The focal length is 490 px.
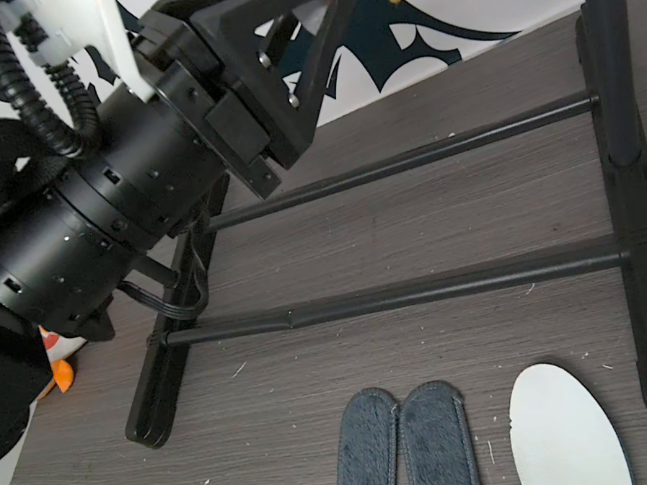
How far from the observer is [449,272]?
0.466 metres

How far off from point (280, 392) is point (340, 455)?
0.352 feet

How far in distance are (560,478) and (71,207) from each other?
0.337 m

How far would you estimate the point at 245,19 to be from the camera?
0.680ft

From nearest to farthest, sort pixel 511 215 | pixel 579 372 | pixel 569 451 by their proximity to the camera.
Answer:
pixel 569 451, pixel 579 372, pixel 511 215

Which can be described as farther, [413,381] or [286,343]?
[286,343]

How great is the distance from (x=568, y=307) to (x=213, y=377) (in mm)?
409

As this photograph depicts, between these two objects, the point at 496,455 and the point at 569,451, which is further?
the point at 496,455

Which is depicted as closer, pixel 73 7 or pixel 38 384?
pixel 73 7

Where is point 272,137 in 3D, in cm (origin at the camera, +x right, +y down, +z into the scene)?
(-2.2, -4.3, 22.5)

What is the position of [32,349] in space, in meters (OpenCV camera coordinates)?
(-0.127, 0.045, 0.229)

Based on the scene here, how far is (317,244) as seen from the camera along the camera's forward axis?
596 millimetres

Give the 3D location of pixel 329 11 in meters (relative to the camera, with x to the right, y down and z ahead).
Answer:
(0.004, -0.099, 0.232)

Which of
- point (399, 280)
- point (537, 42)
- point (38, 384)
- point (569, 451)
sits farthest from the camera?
point (537, 42)

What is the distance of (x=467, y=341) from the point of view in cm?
42.1

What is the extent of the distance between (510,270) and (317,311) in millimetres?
208

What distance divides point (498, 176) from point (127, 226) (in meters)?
0.373

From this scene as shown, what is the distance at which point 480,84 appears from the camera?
0.559m

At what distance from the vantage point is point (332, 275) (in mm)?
558

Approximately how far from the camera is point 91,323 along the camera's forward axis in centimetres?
24.7

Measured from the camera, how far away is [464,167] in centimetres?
51.5

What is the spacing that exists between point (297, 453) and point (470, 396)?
7.22 inches

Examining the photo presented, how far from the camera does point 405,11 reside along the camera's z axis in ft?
1.942
